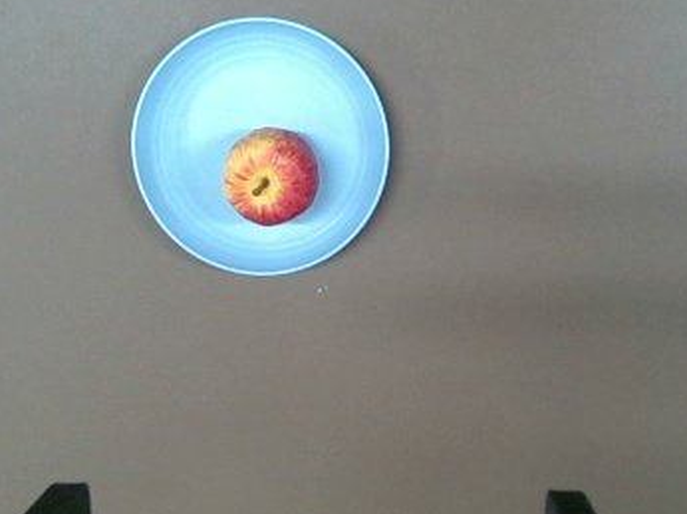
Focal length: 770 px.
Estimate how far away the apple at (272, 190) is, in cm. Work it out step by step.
Physical size ≈ 7.1 cm
Edge pixels: (272, 128), (272, 225)
Size in pixels = 225 - 128 = 97 px
Depth = focal length * physical size / size in pixels = 770 * 7.1 / 97 = 56.4 cm
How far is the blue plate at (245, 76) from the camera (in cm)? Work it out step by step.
Physical size ≈ 19.8 cm
Edge pixels: (260, 18), (260, 274)
Size in pixels = 274 - 18 = 256 px
Depth = focal length * physical size / size in pixels = 770 * 19.8 / 256 = 59.6 cm
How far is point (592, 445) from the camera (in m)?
0.670
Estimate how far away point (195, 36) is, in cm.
58.1
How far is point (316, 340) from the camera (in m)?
0.651
